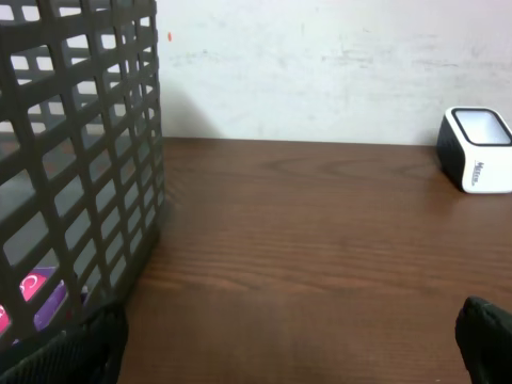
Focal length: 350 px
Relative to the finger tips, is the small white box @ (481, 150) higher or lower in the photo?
higher
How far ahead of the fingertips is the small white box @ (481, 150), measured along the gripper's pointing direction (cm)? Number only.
36.2
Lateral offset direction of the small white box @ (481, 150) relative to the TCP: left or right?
right
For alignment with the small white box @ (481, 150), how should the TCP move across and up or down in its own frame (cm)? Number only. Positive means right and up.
25.1, -7.8
